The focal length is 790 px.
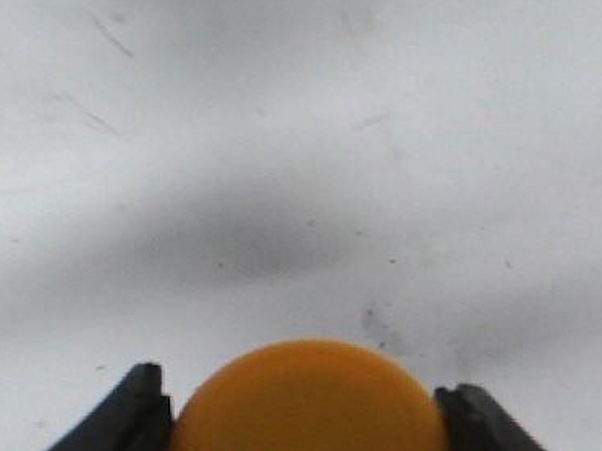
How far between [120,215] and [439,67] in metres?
0.087

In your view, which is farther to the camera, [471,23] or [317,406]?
[471,23]

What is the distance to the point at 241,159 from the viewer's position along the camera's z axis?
7.83 inches

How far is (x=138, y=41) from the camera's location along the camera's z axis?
0.632 ft

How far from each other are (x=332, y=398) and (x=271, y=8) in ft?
0.373

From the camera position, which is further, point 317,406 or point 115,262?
point 115,262

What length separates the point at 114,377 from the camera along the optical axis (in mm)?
208

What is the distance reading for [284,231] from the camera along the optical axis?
203mm

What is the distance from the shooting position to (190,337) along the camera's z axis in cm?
20.7

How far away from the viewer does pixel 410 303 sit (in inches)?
8.17

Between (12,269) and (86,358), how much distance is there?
29 mm

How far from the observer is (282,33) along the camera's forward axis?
194 millimetres

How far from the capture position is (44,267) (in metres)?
0.202

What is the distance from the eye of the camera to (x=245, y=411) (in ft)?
0.352

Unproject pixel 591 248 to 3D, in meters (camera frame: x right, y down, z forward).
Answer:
(0.076, 0.006, 0.207)

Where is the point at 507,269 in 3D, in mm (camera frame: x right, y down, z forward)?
(54, 11, 207)

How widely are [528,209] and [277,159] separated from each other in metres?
0.066

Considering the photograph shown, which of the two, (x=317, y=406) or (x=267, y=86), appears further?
(x=267, y=86)

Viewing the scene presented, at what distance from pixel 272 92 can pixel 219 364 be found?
0.235 feet

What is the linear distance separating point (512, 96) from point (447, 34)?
0.022m

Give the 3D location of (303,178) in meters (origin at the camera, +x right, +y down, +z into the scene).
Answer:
(0.001, -0.012, 0.201)
